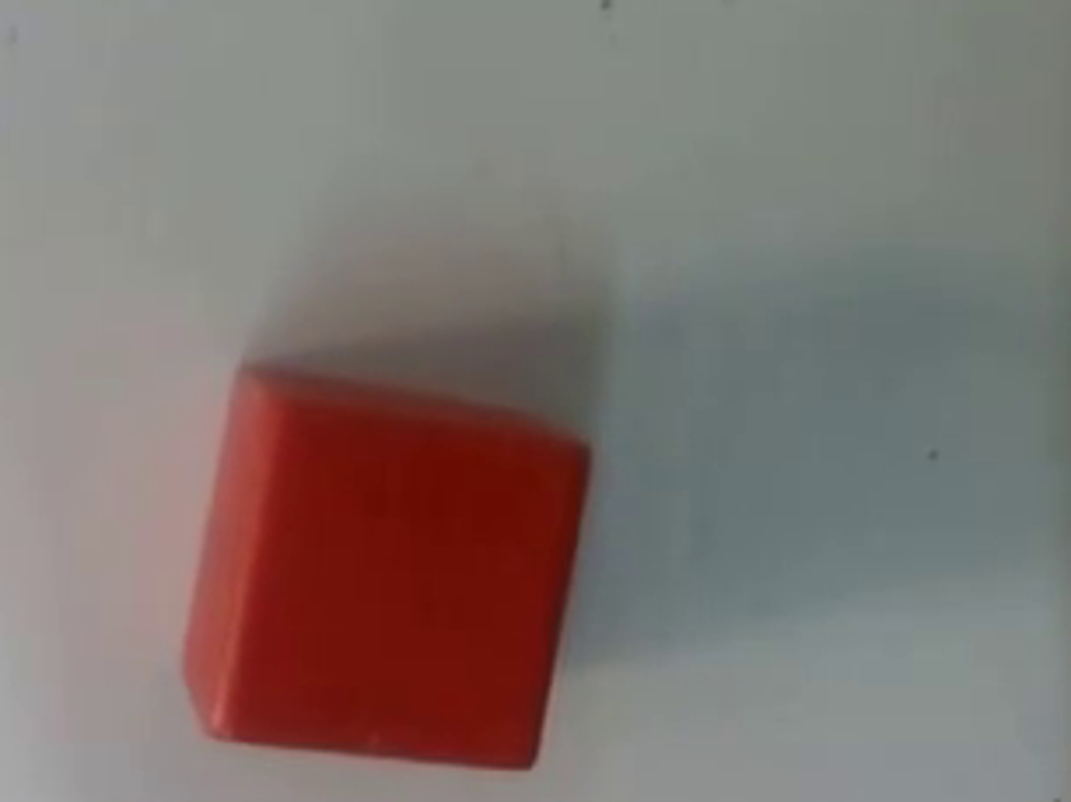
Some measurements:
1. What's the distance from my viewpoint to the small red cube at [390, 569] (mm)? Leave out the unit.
187
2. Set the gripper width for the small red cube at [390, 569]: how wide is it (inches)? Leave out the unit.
1.3
